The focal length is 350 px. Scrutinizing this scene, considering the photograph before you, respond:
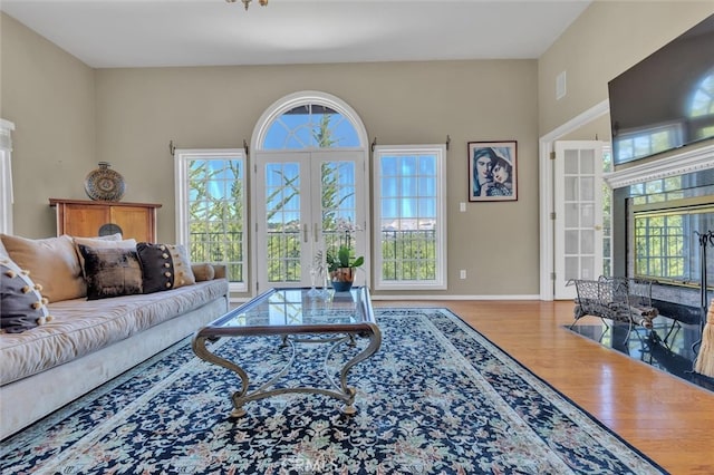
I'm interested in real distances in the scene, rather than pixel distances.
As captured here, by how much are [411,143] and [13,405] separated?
13.8 ft

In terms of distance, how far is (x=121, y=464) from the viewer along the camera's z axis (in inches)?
51.6

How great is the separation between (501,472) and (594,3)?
4.13m

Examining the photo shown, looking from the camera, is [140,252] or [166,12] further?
[166,12]

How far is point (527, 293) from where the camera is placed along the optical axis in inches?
178

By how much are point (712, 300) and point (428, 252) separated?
2.74 meters

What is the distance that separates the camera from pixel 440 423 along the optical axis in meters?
1.57

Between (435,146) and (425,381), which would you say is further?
(435,146)

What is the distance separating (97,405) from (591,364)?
2.92 meters

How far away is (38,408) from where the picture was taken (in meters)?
1.50

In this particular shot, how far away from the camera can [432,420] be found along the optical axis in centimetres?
159

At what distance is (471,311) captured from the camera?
12.8 feet

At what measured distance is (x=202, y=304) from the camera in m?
2.91

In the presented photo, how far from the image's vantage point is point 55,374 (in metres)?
1.58

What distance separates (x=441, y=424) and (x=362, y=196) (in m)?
3.29

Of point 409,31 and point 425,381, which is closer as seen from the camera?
point 425,381

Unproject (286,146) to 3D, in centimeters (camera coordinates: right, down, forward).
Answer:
(-94, -121, 462)

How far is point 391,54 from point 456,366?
3.75 m

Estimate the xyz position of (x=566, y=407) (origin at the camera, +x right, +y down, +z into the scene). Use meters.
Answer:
(1.02, 0.83, 1.70)

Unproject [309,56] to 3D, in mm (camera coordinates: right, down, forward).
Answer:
(-594, -2270, 4355)

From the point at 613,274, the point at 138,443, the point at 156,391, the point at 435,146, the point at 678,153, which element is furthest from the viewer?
the point at 435,146

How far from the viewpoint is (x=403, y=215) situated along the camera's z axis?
4605 mm

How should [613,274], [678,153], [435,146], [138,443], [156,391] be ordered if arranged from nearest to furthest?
[138,443] → [156,391] → [678,153] → [613,274] → [435,146]
